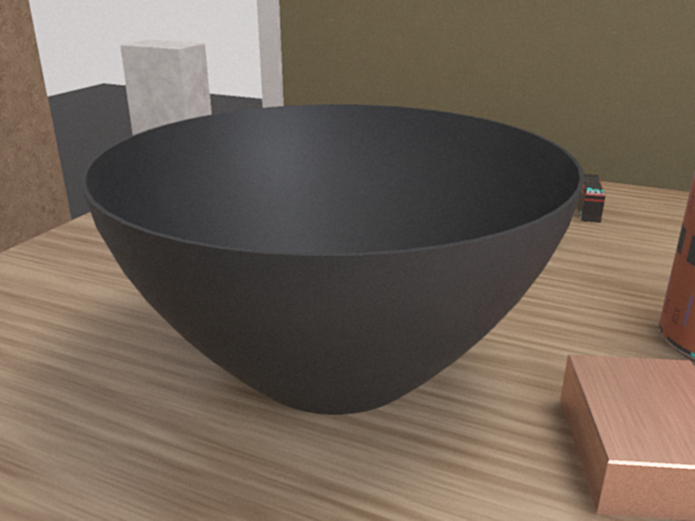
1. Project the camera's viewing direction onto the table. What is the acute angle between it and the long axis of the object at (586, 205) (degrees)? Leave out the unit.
13
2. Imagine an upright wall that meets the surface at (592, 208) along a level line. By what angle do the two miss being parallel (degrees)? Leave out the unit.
0
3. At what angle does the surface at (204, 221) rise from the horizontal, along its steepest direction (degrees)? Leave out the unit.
60
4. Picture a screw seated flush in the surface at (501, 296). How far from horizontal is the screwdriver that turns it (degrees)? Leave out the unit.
21
